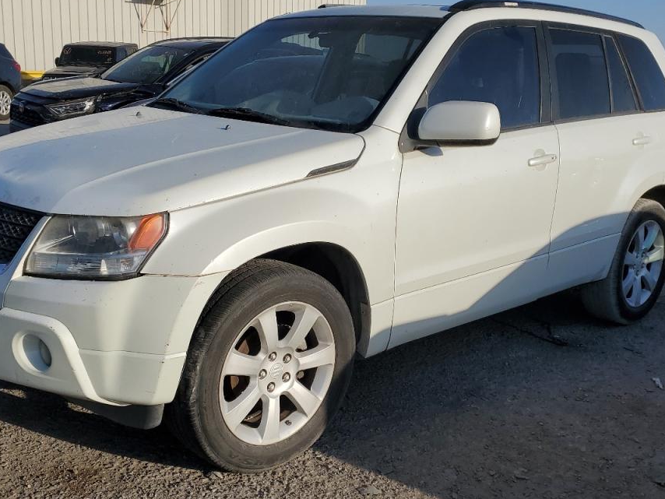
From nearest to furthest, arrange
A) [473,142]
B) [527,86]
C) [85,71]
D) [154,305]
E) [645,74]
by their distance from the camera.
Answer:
[154,305] < [473,142] < [527,86] < [645,74] < [85,71]

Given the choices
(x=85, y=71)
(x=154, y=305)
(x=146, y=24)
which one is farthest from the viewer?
(x=146, y=24)

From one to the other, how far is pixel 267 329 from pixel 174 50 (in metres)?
8.00

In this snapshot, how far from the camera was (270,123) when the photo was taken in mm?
3809

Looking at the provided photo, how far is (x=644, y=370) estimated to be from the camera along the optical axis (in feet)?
15.3

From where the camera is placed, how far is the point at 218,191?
9.89 ft

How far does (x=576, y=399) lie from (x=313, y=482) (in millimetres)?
1604

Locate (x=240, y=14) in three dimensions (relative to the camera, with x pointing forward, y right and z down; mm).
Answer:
(26282, -2880, -7348)

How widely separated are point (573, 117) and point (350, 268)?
181 centimetres

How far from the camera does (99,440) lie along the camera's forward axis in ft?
11.6

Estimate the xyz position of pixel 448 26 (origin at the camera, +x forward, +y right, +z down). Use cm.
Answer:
(397, 55, -106)

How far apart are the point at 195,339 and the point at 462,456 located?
1.31 metres

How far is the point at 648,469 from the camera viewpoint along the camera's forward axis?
11.6 ft

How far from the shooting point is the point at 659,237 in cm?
545

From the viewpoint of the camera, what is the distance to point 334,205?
3317 millimetres

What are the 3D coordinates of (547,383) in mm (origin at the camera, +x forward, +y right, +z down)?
(4404, 1135, 706)

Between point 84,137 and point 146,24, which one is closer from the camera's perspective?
point 84,137

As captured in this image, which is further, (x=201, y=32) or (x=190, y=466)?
(x=201, y=32)

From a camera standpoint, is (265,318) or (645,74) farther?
(645,74)

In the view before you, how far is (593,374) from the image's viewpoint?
4575 mm

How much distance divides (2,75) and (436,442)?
14710 millimetres

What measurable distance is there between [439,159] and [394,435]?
4.08 ft

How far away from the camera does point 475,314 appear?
164 inches
